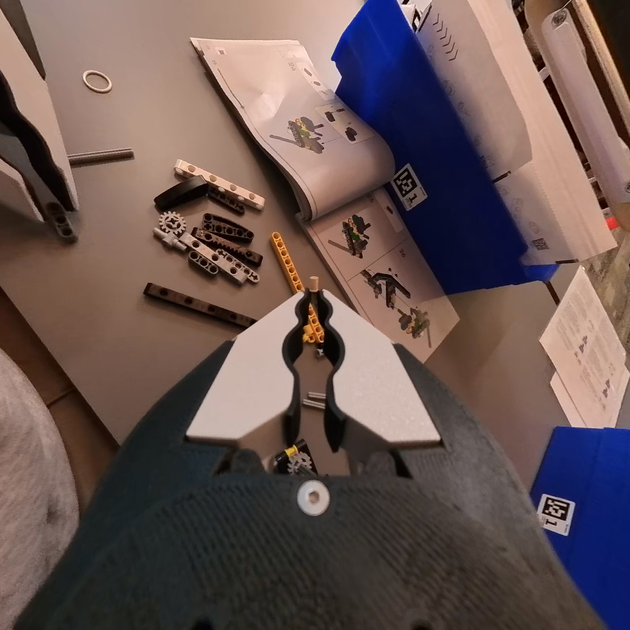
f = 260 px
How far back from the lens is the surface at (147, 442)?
2.5 inches
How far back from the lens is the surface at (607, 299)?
96.5 inches
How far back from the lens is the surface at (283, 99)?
10.2 inches
